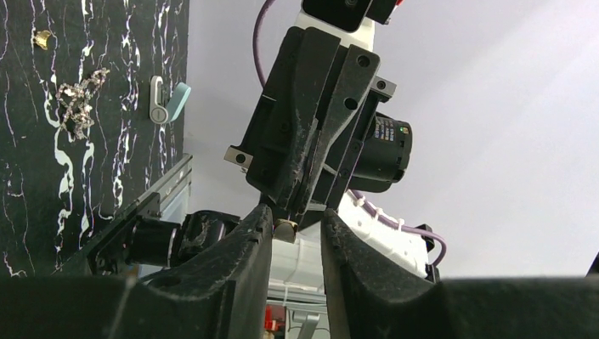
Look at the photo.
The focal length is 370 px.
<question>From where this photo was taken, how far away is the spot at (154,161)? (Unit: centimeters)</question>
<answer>56.9 centimeters, roughly.</answer>
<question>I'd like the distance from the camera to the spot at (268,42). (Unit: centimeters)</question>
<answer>Roughly 69.4 centimeters from the viewpoint.</answer>
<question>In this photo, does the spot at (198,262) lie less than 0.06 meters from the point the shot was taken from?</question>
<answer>nope</answer>
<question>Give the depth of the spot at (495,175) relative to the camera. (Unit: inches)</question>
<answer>Maybe 30.0 inches.</answer>
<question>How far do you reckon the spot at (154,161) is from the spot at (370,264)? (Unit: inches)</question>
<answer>21.3 inches or so.</answer>
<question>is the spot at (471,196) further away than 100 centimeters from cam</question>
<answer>nope</answer>
